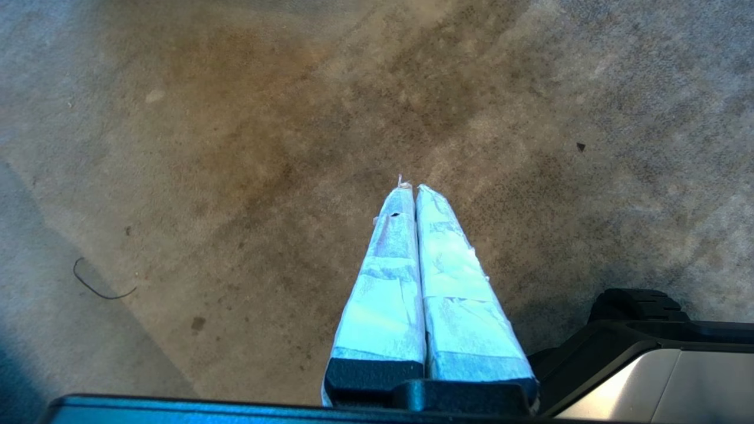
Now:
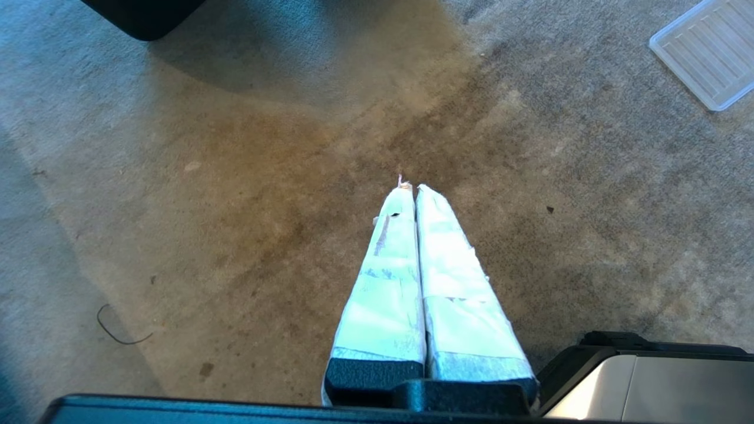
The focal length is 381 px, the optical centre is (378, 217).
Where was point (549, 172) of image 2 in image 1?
[585, 100]
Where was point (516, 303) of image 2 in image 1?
[532, 254]
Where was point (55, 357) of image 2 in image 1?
[37, 312]
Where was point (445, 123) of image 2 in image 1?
[460, 36]
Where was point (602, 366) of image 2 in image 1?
[639, 361]
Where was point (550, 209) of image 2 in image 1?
[581, 147]
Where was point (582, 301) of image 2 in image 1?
[605, 251]
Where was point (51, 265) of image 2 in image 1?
[11, 216]
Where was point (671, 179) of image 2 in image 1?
[734, 107]
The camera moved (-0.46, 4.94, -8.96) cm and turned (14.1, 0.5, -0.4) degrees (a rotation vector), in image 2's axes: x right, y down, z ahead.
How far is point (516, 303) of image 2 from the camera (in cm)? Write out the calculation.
In image 1: (532, 254)
Lens distortion: small
Corrected for the turn = (532, 254) rotated by (-14.1, -0.5, 0.4) degrees = (536, 354)
Shift in y = 354 − 303 = 51 px
Pixels from centre = 354 − 217 = 137 px
Depth = (focal length × move down − pixels from centre × move ahead) ÷ shift = (381 × 4.94 − 137 × (-8.96)) ÷ 51 = (1882.14 − (-1227.52)) ÷ 51 = 3109.66 ÷ 51 = 61.0 cm
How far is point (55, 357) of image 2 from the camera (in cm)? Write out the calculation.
In image 1: (37, 312)
Lens distortion: small
Corrected for the turn = (37, 312) rotated by (-14.1, -0.5, 0.4) degrees = (-5, 419)
Shift in y = 419 − 357 = 62 px
Pixels from centre = 419 − 217 = 202 px
Depth = (focal length × move down − pixels from centre × move ahead) ÷ shift = (381 × 4.94 − 202 × (-8.96)) ÷ 62 = (1882.14 − (-1809.92)) ÷ 62 = 3692.06 ÷ 62 = 59.5 cm
